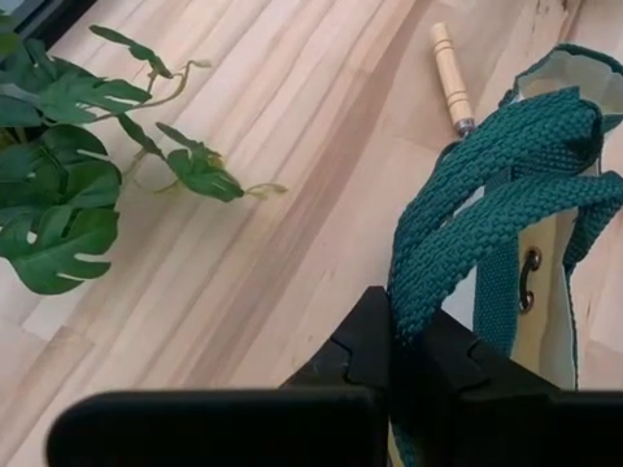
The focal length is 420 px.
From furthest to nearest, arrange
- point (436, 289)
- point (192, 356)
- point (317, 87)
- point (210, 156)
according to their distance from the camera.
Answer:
point (317, 87) → point (210, 156) → point (192, 356) → point (436, 289)

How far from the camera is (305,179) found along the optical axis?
12.83 inches

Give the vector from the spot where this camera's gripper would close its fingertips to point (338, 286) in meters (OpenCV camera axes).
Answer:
(-0.002, 0.017, 0.188)

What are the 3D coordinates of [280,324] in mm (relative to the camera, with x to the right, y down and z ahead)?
(-20, 62, 288)

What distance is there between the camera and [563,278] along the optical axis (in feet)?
0.38

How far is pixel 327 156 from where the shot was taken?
0.33 meters

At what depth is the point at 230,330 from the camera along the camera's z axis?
28.9 centimetres

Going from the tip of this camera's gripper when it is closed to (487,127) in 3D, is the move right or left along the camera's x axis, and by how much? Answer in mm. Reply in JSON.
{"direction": "right", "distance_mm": 19}

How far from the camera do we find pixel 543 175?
0.298 feet

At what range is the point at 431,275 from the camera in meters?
0.08

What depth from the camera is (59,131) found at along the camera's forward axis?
0.776 ft

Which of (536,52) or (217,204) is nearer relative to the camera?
(217,204)

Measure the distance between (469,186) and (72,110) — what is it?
8.34 inches

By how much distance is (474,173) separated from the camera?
9.0 cm

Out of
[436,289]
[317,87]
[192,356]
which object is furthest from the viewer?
[317,87]

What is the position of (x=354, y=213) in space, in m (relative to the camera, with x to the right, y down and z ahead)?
(0.033, -0.015, 0.314)

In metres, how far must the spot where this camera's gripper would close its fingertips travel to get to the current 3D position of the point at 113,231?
0.19

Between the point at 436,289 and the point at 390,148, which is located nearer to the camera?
the point at 436,289

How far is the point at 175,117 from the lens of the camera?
350 mm

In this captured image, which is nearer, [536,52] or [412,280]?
[412,280]

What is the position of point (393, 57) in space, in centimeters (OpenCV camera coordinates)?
(7.3, -15.4, 36.3)

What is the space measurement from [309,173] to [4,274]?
223 mm

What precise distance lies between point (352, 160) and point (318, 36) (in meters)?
0.13

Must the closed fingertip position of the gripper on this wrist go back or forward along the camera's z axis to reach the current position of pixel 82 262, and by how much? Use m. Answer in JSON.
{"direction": "forward", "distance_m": 0.125}

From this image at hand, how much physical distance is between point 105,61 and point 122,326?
22.3 centimetres

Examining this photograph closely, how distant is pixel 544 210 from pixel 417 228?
2.7 centimetres

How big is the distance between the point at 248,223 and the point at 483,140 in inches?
9.38
